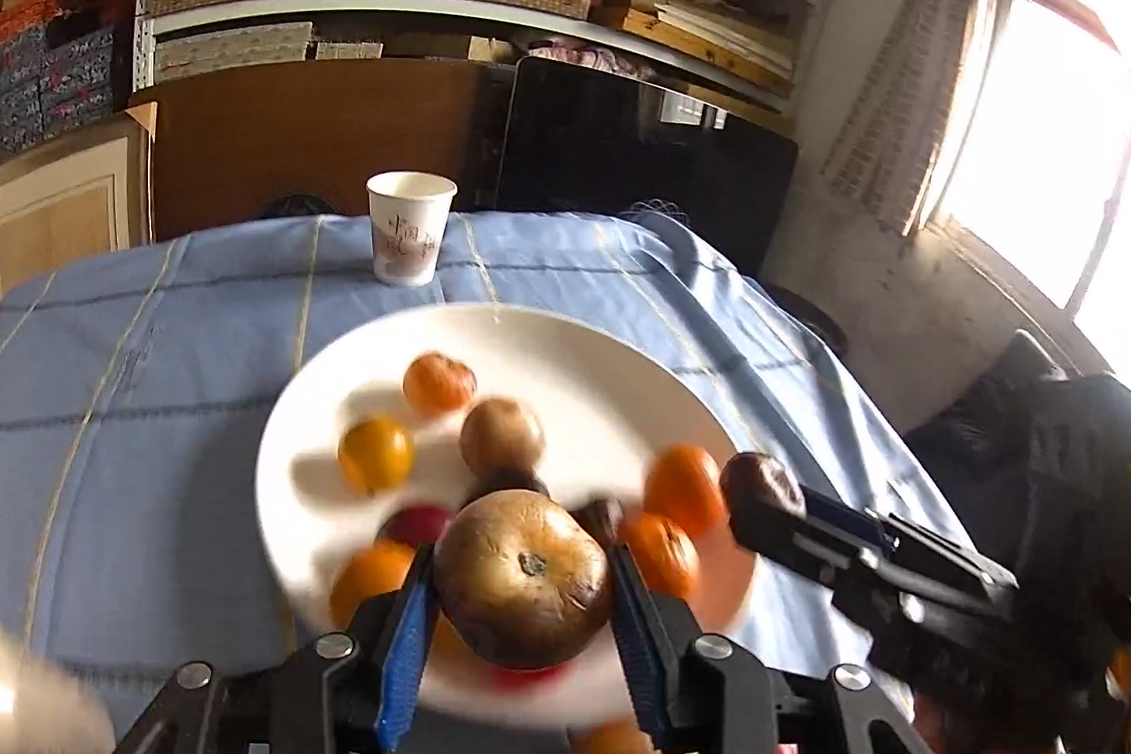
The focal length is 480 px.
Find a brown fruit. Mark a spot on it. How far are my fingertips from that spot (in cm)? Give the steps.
Where the fingertips would meet: at (521, 563), depth ≈ 13.1 cm
Brown fruit: at (518, 573), depth ≈ 10.2 cm
Ahead = object depth - fingertip depth = 10.2 - 13.1 = -2.9 cm
Right of the fingertips ≈ -0.1 cm
Down from the fingertips ≈ -0.5 cm
Distance = √(ahead² + right² + down²) = √((-2.9)² + (-0.1)² + (-0.5)²) = 2.9 cm
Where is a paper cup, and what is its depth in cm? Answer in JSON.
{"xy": [410, 204], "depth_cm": 32.2}
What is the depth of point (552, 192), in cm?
109.5
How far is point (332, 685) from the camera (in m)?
0.069
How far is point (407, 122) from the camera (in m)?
0.930
